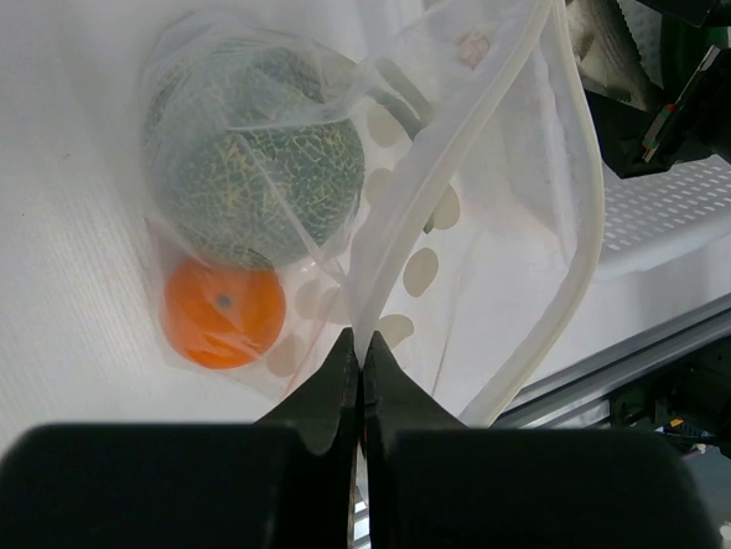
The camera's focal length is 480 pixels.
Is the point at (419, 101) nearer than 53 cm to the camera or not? Yep
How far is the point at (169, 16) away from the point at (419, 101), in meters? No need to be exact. 0.17 m
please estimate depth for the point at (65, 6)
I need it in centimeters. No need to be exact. 27 cm
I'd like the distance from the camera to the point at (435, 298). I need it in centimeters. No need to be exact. 40 cm
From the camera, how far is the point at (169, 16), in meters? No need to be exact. 0.29 m
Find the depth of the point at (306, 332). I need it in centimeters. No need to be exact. 37 cm
